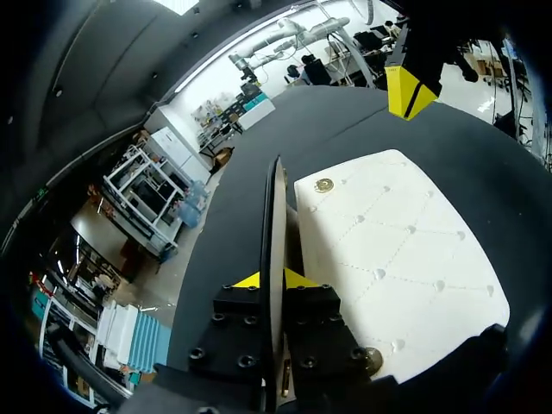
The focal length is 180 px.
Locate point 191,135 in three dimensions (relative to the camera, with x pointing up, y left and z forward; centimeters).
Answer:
(220.3, 268.4, 505.4)

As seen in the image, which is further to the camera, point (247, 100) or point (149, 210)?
point (247, 100)

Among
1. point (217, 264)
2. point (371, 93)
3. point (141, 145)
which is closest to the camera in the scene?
point (217, 264)

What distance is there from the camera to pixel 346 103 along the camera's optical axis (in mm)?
515

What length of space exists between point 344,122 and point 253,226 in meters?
0.351

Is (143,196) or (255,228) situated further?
(143,196)

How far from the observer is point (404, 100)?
0.308ft

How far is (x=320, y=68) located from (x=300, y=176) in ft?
14.280

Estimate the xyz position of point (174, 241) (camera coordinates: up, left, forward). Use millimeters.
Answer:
(-729, 2015, 3196)

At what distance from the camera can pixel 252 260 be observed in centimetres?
28.1

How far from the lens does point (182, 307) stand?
297 mm

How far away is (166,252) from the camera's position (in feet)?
9.690

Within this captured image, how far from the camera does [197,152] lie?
5.061 m

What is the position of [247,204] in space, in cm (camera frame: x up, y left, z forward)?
(0.1, 6.7, 42.7)

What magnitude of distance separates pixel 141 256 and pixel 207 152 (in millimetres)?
3639

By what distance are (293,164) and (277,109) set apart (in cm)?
104.9

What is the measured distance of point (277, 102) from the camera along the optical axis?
162.1 cm

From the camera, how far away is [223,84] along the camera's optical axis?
451.1 cm

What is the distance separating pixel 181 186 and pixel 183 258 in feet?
7.424

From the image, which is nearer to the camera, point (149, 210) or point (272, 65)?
point (149, 210)

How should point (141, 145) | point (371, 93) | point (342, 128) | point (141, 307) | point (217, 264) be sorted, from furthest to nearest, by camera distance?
point (141, 145)
point (141, 307)
point (371, 93)
point (342, 128)
point (217, 264)

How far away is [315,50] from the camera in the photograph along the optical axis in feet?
11.765

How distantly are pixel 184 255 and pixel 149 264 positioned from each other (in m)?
1.538
